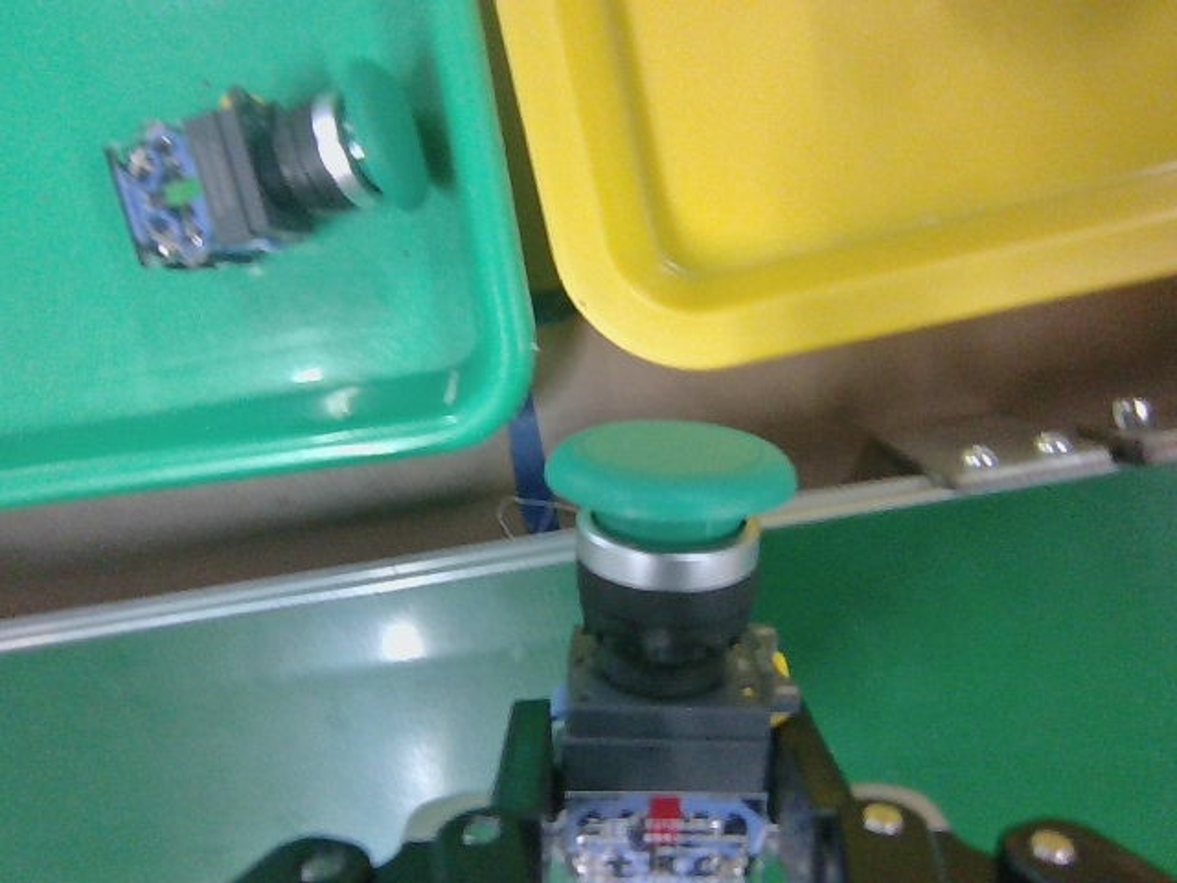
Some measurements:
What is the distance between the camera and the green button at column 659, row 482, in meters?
0.126 meters
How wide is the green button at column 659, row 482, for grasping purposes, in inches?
1.5 inches
